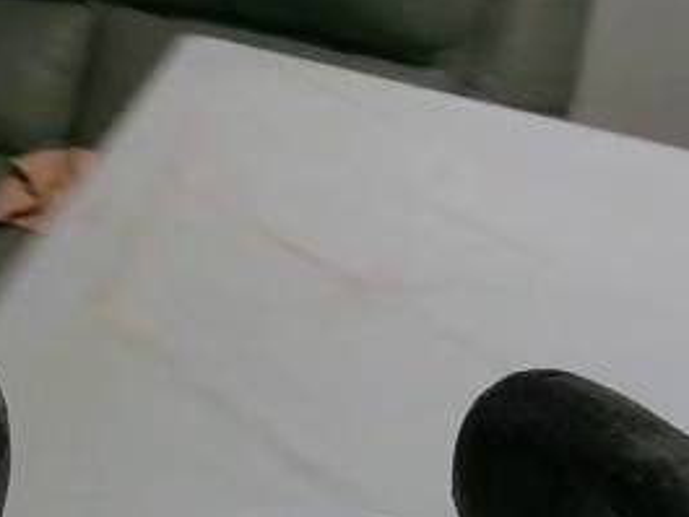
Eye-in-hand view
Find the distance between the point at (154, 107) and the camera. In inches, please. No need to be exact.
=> 24 inches
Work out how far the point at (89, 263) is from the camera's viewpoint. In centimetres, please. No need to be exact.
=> 38 centimetres
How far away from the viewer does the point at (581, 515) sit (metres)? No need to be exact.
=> 0.08 metres
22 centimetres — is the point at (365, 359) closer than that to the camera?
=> No
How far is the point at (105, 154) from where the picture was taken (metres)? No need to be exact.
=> 0.50 metres
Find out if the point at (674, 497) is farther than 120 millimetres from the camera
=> No
